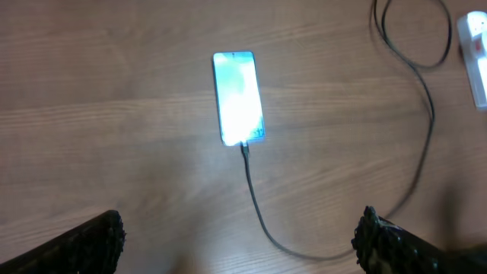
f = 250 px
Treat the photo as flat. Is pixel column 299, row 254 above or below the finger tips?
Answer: Below
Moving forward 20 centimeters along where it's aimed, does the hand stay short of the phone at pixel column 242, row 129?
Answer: Yes
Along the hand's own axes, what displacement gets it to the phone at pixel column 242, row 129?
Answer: 0.3 centimeters left / 10.5 centimeters down / 32.2 centimeters forward
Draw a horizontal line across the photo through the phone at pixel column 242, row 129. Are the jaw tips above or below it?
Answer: Below
